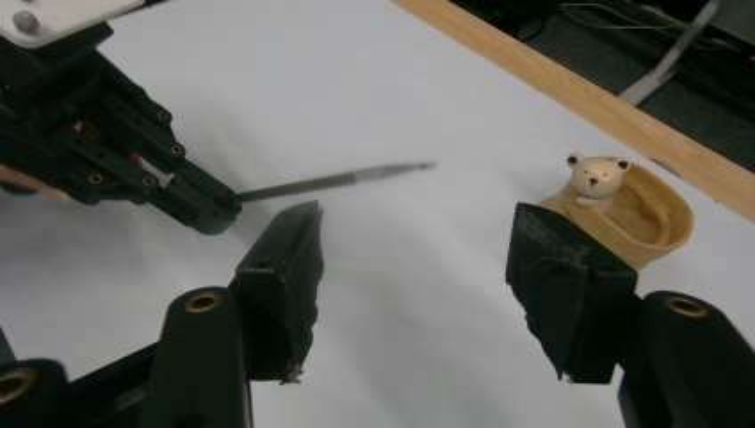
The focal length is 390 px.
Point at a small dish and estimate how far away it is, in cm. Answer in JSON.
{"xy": [649, 218], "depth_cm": 27.8}
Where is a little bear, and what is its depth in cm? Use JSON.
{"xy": [593, 175], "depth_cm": 23.5}
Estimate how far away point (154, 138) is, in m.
0.210
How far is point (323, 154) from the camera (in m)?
0.356
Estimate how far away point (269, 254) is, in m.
0.074
